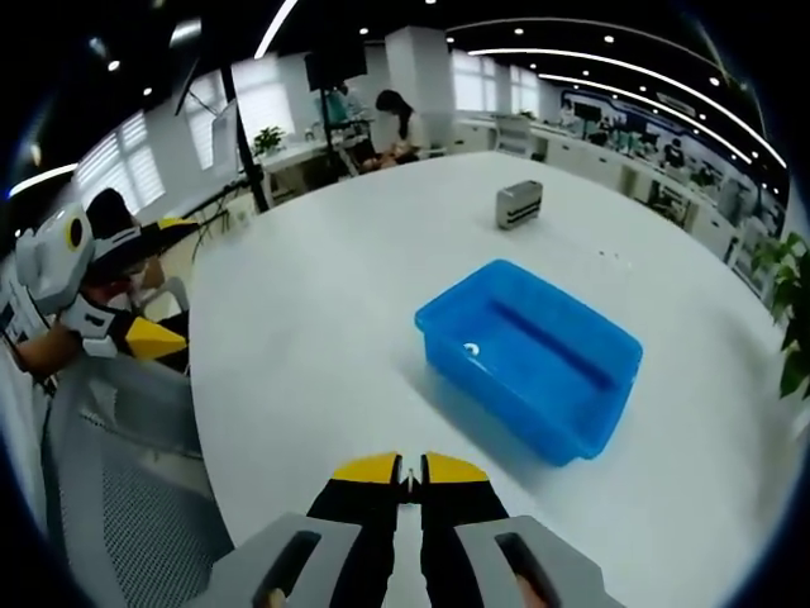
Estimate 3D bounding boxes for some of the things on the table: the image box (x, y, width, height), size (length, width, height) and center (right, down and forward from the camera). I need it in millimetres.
1. blue plastic bin: [415, 260, 227, 206], [172, 127, 54], [107, 40, 199] mm

